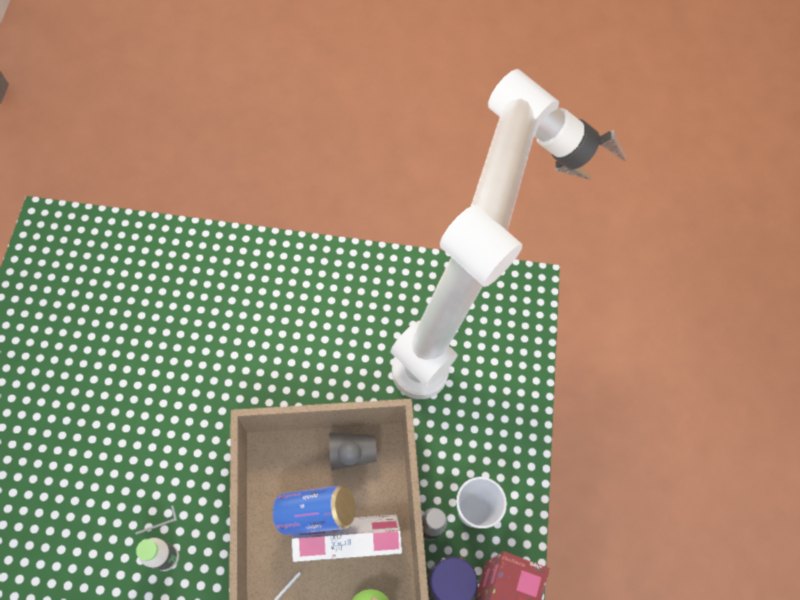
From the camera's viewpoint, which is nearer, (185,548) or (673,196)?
(185,548)

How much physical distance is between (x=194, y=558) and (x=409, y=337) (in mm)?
517

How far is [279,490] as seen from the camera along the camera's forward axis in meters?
1.360

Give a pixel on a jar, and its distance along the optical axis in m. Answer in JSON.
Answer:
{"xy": [452, 580], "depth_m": 1.202}

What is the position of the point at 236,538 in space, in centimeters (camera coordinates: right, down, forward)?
(-25.4, 37.0, 121.4)

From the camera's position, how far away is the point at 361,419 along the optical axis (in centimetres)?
137.2

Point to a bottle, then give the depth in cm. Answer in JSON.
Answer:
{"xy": [157, 554], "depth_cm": 120.8}

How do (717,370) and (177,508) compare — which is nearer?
(177,508)

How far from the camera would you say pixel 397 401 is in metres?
1.312

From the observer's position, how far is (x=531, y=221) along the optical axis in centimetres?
238.6

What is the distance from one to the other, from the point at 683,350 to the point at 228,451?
141.3 centimetres

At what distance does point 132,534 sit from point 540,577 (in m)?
0.682

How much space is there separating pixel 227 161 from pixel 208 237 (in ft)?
3.072

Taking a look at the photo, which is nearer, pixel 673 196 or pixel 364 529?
pixel 364 529

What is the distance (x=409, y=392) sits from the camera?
1411mm

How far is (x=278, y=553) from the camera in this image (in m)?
1.320

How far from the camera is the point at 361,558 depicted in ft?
4.339

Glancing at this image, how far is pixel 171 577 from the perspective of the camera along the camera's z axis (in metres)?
1.300

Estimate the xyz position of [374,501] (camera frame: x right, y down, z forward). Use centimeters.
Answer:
(-4.4, 35.0, 136.0)
